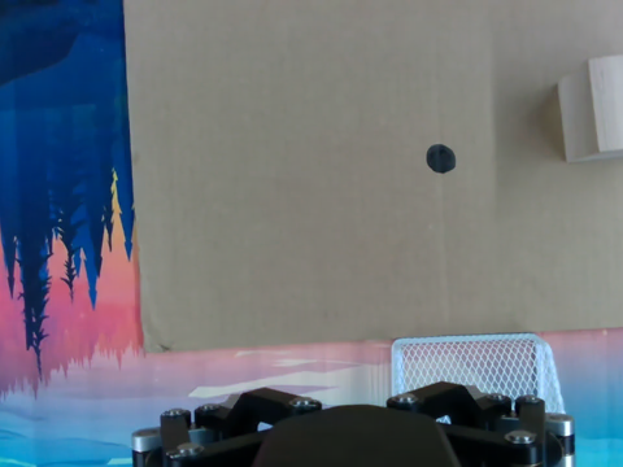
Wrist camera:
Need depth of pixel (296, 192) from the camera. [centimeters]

32.6 cm

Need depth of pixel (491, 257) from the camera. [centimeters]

32.1 cm

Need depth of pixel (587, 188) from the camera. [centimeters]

32.0 cm

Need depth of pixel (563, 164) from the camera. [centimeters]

32.1 cm

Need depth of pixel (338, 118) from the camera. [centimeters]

32.5 cm

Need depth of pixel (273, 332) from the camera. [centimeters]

32.7 cm

